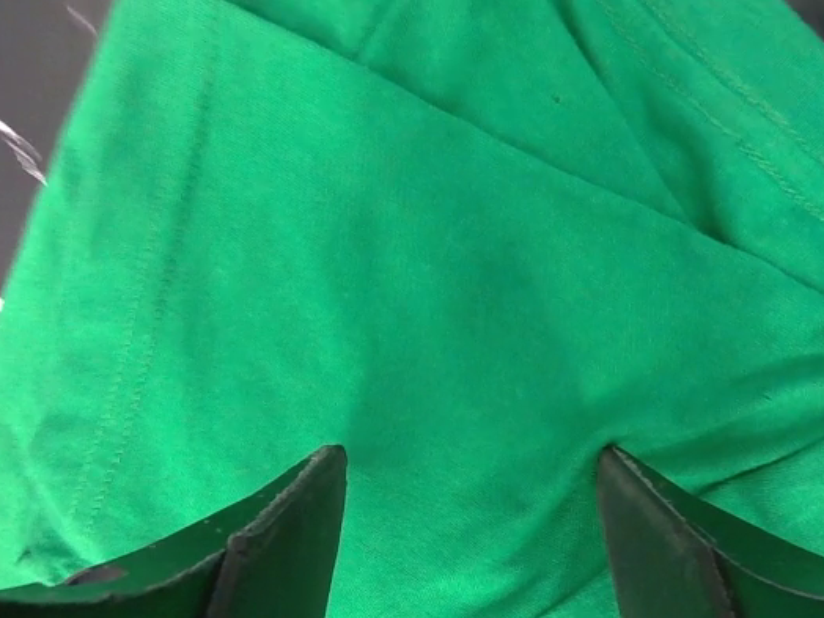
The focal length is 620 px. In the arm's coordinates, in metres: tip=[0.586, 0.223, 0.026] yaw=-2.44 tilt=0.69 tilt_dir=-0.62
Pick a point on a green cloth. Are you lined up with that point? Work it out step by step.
Green cloth: at (472, 242)
Where the gripper would land if lowered vertically: (473, 456)
Gap right in the picture ≈ 0.000 m
Gap up in the picture ≈ 0.052 m
Picture right, in the arm's axes = (cos(yaw), sin(yaw)) = (cos(-2.44), sin(-2.44)) = (-0.764, -0.645)
Picture up, in the arm's axes = (-sin(yaw), cos(yaw)) = (0.645, -0.764)
Move = gap right × picture right + gap up × picture up = 0.000 × (-0.764, -0.645) + 0.052 × (0.645, -0.764) = (0.034, -0.040) m
New position = tip + move = (0.586, 0.223) + (0.034, -0.040) = (0.620, 0.183) m
Distance to move = √(0.034² + (-0.040)²) = 0.052 m
Lined up (within 0.02 m)? 0.052 ≥ 0.02, so no
